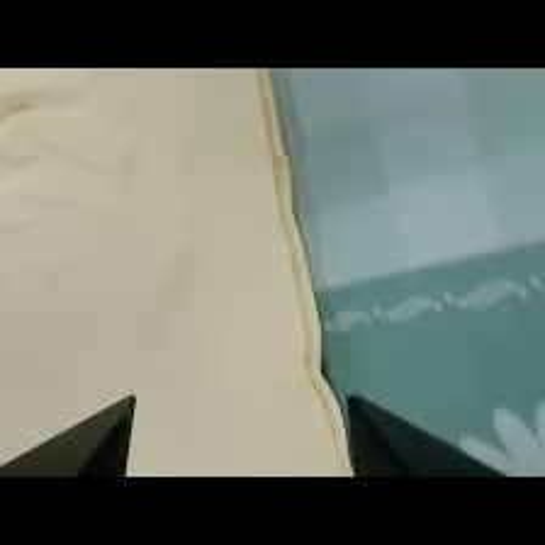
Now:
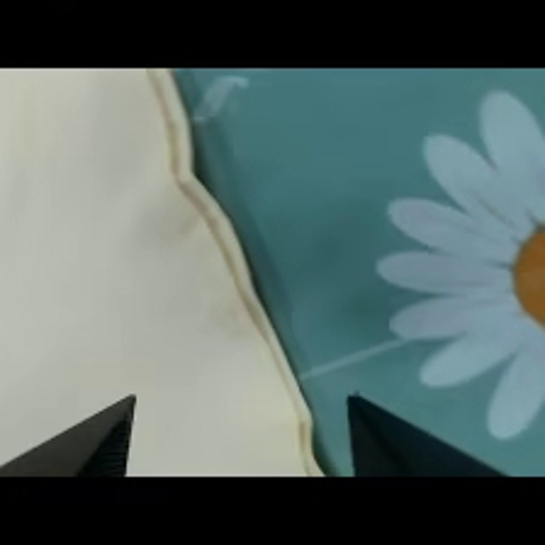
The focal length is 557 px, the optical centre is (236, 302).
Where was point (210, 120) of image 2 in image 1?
[343, 331]
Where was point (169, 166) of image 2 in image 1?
[299, 344]
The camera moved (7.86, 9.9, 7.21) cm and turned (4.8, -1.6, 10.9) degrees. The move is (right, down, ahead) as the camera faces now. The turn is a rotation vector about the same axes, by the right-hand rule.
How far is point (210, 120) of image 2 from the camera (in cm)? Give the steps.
Match in image 1: (343, 331)
Lens distortion: small
Corrected for the turn = (343, 331) rotated by (-4.8, 1.6, -10.9) degrees = (368, 356)
Disparity in y = 356 - 120 = 236 px
Pixels from centre = 356 - 302 = 54 px
Depth = (focal length * move down - pixels from centre * move ahead) / disparity = (557 * 9.9 - 54 * 7.21) / 236 = (5514.3 - 389.34) / 236 = 5124.96 / 236 = 21.7 cm
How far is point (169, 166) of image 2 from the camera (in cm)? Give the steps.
Match in image 1: (299, 344)
Lens distortion: small
Corrected for the turn = (299, 344) rotated by (-4.8, 1.6, -10.9) degrees = (327, 377)
Disparity in y = 377 - 166 = 211 px
Pixels from centre = 377 - 302 = 75 px
Depth = (focal length * move down - pixels from centre * move ahead) / disparity = (557 * 9.9 - 75 * 7.21) / 211 = (5514.3 - 540.75) / 211 = 4973.55 / 211 = 23.6 cm
